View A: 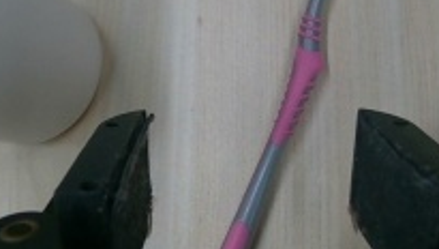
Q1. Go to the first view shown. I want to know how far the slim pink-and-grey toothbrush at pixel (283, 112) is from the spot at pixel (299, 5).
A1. Around 4.7 cm.

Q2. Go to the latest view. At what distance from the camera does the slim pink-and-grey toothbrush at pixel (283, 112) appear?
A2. 17.1 cm or so.

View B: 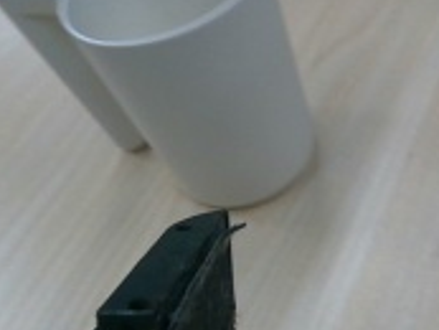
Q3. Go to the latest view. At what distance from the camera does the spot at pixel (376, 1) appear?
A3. Roughly 31.7 cm from the viewpoint.

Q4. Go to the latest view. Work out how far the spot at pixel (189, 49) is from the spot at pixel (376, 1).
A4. Around 17.7 cm.

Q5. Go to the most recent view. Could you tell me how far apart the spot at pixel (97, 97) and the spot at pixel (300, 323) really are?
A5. ~14.2 cm

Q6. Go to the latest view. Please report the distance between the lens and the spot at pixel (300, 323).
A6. Its depth is about 20.6 cm.

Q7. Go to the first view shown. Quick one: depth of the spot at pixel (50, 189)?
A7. It's roughly 20.4 cm from the lens.

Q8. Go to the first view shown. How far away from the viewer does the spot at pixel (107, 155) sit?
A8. Around 8.3 cm.

